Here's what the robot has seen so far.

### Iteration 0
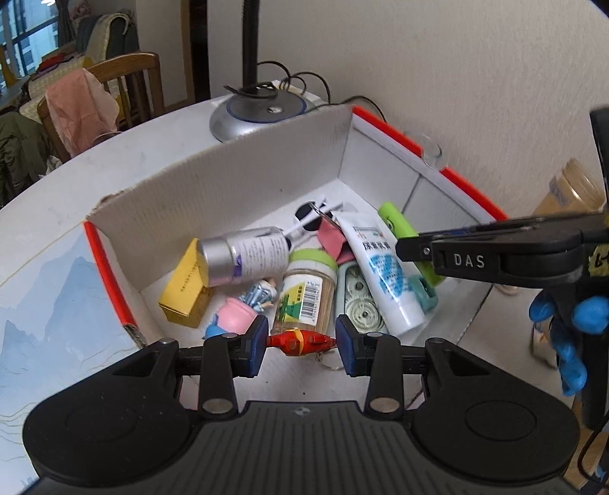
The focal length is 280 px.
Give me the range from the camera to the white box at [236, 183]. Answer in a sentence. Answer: The range from the camera to the white box at [236, 183] is 0.252 meters.
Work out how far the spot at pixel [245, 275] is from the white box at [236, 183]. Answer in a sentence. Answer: Going straight from the spot at pixel [245, 275] to the white box at [236, 183] covers 0.090 meters.

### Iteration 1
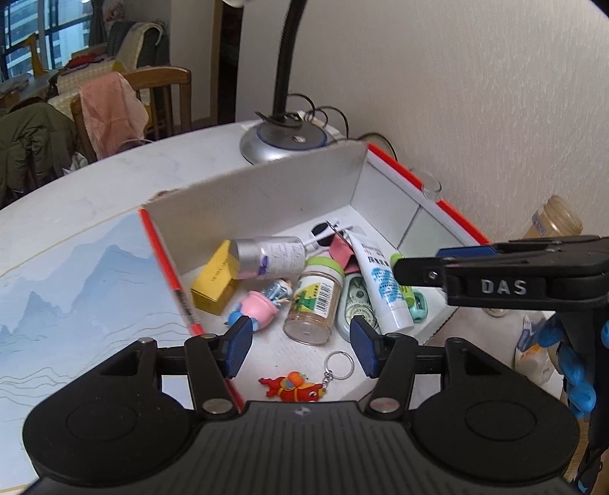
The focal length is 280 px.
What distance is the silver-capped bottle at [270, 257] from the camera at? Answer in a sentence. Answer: Seen from the camera, the silver-capped bottle at [270, 257] lies at a depth of 0.262 meters.
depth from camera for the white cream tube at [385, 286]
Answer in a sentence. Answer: In camera coordinates, the white cream tube at [385, 286] has a depth of 0.271 meters.
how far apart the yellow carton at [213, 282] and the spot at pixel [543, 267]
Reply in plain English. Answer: Straight-line distance, the yellow carton at [213, 282] to the spot at pixel [543, 267]: 0.261 meters.
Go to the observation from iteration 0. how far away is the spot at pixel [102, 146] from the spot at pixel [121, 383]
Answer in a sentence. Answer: The 3D distance between the spot at pixel [121, 383] and the spot at pixel [102, 146] comes to 0.487 meters.
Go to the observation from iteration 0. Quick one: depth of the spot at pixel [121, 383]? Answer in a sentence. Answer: Relative to the camera, the spot at pixel [121, 383] sits at a depth of 0.060 meters.
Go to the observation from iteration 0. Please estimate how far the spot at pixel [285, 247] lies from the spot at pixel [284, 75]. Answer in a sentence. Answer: The distance separating the spot at pixel [285, 247] and the spot at pixel [284, 75] is roughly 0.600 meters.
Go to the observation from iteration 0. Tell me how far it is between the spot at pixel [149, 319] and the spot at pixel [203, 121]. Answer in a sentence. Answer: distance from the spot at pixel [149, 319] to the spot at pixel [203, 121] is roughly 0.365 meters
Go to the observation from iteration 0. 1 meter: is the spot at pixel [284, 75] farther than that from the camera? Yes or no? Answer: No.
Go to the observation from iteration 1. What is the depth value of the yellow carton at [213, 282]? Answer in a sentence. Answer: The camera sees the yellow carton at [213, 282] at a depth of 0.268 meters.
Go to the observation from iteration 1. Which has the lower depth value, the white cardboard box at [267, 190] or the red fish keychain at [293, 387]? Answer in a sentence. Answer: Of the white cardboard box at [267, 190] and the red fish keychain at [293, 387], the lower depth value goes to the red fish keychain.
